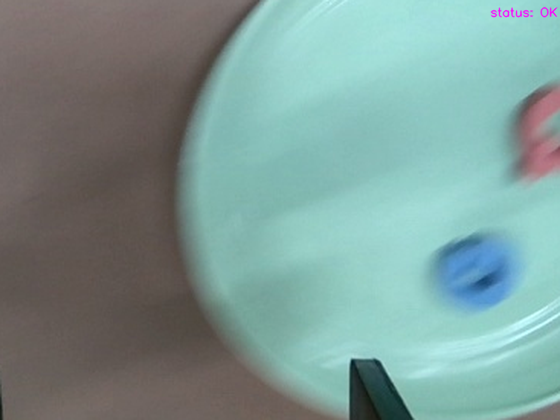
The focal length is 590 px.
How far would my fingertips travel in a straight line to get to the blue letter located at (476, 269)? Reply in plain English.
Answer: Distance from the fingertips to the blue letter located at (476, 269): 135 mm.
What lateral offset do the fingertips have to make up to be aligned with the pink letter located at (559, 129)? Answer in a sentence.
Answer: To be in line with the pink letter located at (559, 129), the fingertips should slide 141 mm to the right.
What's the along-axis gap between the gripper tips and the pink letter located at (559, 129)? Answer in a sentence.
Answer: The fingertips would draw level with the pink letter located at (559, 129) after a forward move of 62 mm.
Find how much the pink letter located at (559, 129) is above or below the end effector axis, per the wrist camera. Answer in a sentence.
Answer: In the gripper frame, the vertical correction needed to align with the pink letter located at (559, 129) is 63 mm up.
